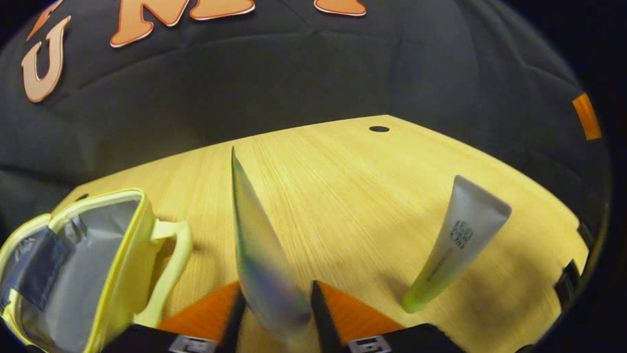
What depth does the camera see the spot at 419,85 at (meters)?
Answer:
approx. 0.67 m
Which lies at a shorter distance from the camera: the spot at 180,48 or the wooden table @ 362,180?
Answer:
the wooden table @ 362,180
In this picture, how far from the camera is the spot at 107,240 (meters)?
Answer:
approx. 0.20 m
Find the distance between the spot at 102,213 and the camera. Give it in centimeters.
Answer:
approx. 21 cm
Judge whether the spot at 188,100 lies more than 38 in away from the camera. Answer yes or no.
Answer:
no
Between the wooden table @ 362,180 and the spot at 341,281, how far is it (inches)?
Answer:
approx. 8 in
